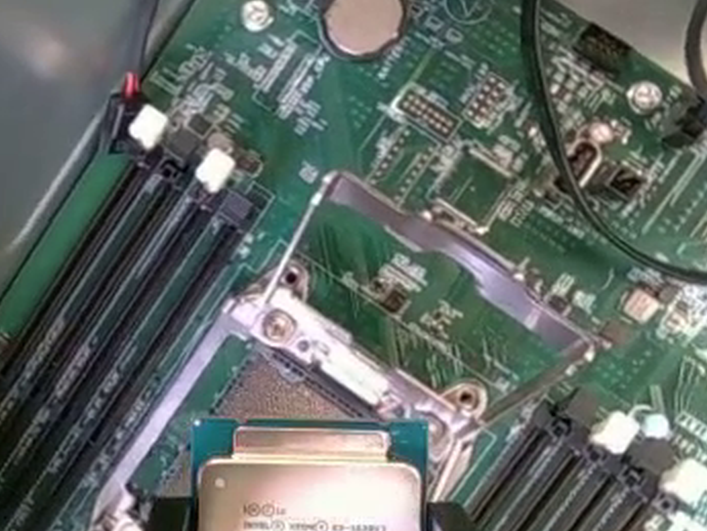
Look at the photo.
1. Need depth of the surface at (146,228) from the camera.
I'd estimate 21.2 cm.
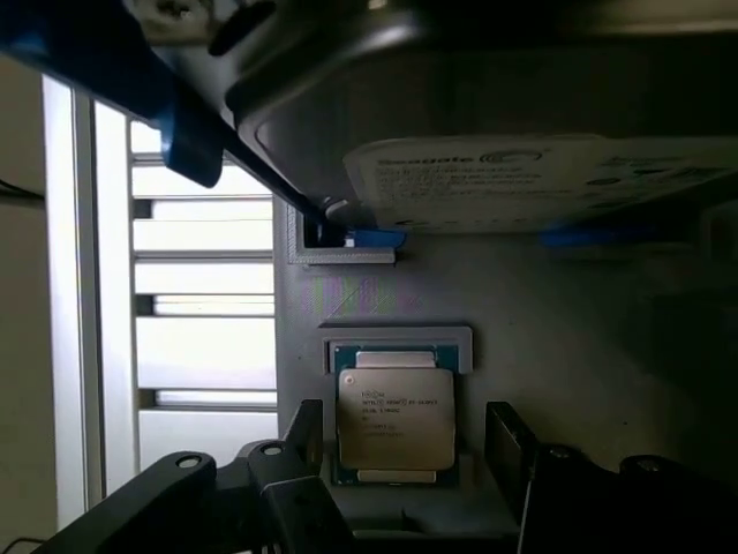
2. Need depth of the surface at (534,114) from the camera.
I'd estimate 4.4 cm.
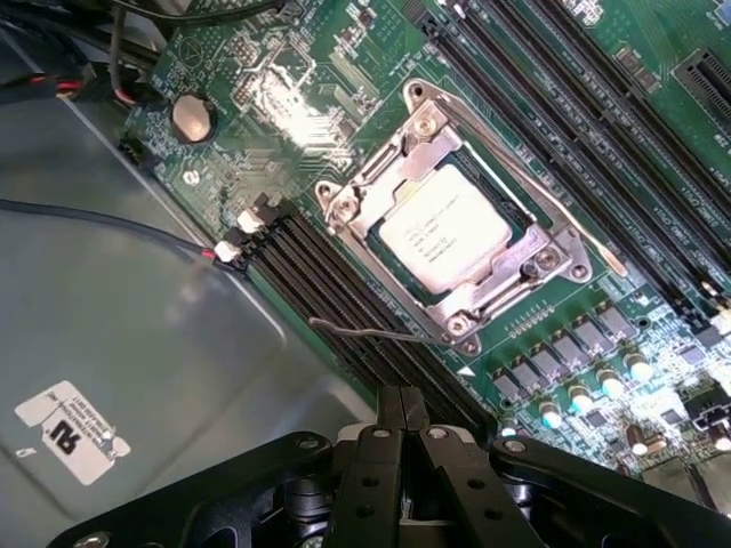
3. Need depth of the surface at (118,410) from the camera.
I'd estimate 14.6 cm.
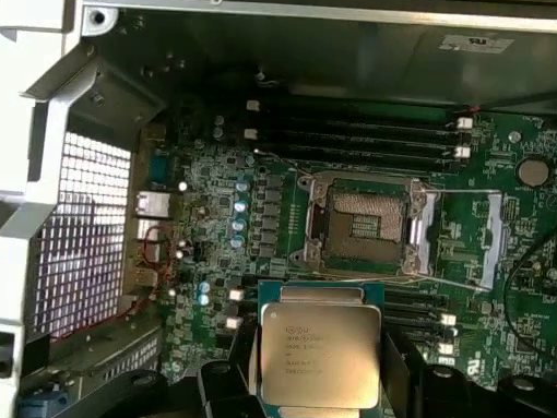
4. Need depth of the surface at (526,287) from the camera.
I'd estimate 29.9 cm.
